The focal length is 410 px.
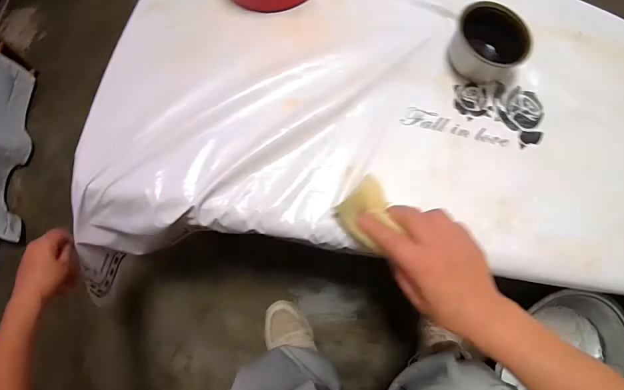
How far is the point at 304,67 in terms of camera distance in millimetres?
498

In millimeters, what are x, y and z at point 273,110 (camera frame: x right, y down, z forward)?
(-47, -101, 489)

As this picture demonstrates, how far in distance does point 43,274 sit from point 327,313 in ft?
2.000

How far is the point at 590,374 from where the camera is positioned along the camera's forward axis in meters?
0.287

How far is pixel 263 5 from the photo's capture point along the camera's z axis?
49.7cm

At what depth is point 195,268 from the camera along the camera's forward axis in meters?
0.944

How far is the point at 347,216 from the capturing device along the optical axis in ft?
1.437

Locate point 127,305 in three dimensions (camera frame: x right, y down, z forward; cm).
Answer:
(-47.4, 26.0, 93.7)

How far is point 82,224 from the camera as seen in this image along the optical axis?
521 millimetres

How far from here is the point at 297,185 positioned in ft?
1.558

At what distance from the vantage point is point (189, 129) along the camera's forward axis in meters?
0.492

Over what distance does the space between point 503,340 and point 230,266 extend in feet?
2.300

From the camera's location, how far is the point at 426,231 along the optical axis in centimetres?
39.8

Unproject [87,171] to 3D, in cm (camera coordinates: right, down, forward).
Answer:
(-30.8, -3.6, 50.2)
